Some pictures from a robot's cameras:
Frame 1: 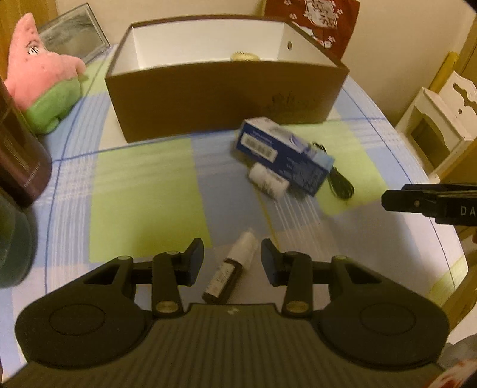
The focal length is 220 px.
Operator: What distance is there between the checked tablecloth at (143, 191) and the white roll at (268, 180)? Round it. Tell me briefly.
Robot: Somewhere around 6 inches.
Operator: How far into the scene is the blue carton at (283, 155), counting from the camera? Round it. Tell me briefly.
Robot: Maybe 10 inches.
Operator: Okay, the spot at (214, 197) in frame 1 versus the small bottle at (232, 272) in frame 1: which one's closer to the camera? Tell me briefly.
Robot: Should be the small bottle at (232, 272) in frame 1.
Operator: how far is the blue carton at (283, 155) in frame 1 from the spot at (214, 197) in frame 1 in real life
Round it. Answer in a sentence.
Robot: It's about 4 inches.
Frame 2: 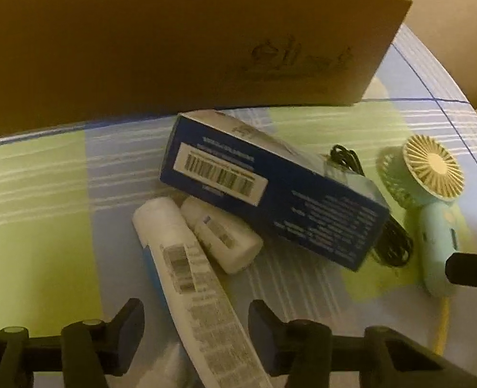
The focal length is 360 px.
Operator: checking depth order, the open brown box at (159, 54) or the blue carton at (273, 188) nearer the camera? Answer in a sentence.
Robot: I'd say the blue carton.
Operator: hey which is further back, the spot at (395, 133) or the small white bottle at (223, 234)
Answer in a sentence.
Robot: The farther one is the spot at (395, 133).
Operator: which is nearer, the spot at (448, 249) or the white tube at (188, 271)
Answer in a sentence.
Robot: It looks like the white tube at (188, 271) is nearer.
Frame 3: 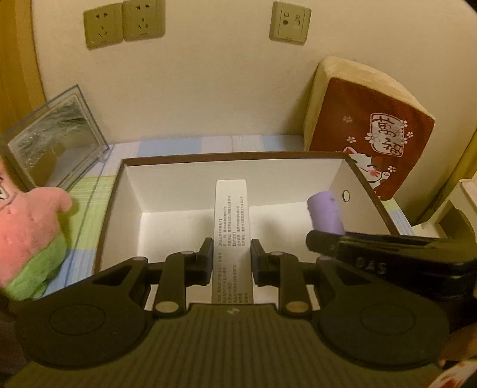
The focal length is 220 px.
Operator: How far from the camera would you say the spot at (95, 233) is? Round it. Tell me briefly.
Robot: About 13 inches from the camera.
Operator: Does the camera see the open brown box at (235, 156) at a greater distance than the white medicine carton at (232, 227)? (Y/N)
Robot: Y
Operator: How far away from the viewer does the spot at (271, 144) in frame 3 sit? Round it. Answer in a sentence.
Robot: The depth is 21 inches.
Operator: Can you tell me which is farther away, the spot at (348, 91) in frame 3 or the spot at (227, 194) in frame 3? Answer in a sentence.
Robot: That would be the spot at (348, 91) in frame 3.
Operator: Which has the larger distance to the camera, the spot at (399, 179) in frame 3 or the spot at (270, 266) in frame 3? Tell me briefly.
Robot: The spot at (399, 179) in frame 3, I'd say.
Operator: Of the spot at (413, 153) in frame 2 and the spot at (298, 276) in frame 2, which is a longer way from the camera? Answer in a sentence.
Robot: I think the spot at (413, 153) in frame 2.
